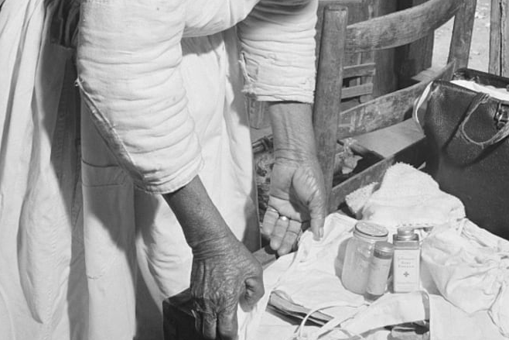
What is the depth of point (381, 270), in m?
2.100
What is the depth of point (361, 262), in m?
2.146
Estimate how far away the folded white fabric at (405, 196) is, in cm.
248.0
